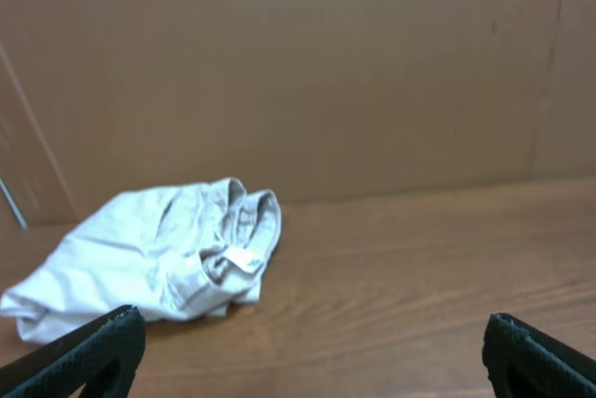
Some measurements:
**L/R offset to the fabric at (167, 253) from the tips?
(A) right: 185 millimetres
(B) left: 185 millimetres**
B

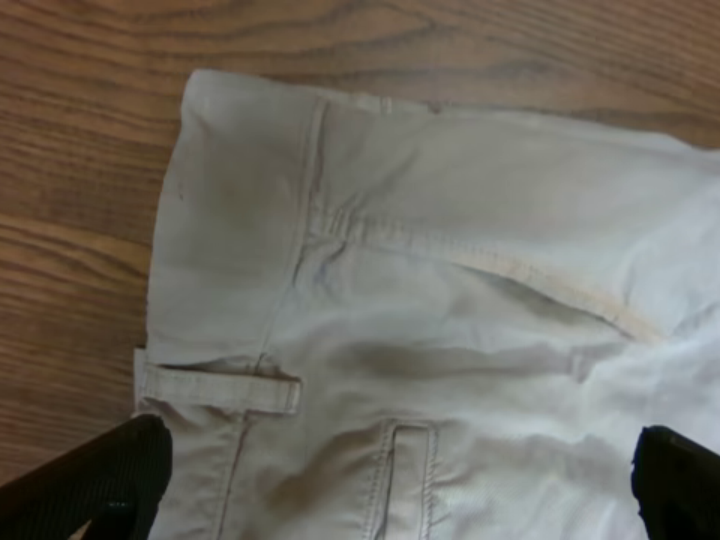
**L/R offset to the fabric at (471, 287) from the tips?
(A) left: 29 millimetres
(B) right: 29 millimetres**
B

